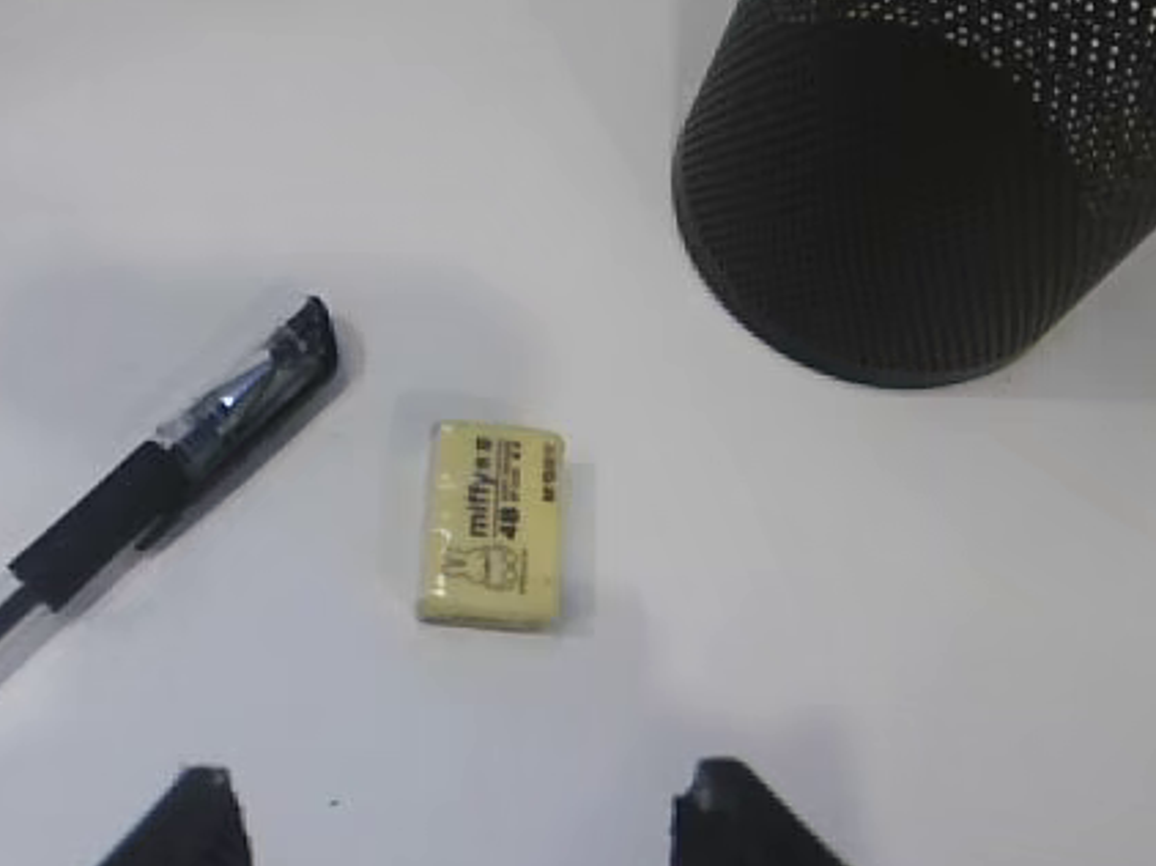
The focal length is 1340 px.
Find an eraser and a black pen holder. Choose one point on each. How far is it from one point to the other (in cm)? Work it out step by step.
Eraser: pixel (497, 527), depth ≈ 21.4 cm
Black pen holder: pixel (957, 138), depth ≈ 18.8 cm
Offset across the image ≈ 8.4 cm
Depth offset = 21.4 - 18.8 = 2.6 cm
Straight-line distance = √(offset across the image² + depth offset²) = √(8.4² + 2.6²) = 8.8 cm
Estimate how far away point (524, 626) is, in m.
0.216
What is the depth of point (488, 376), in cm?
23.8
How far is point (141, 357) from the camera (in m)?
0.231
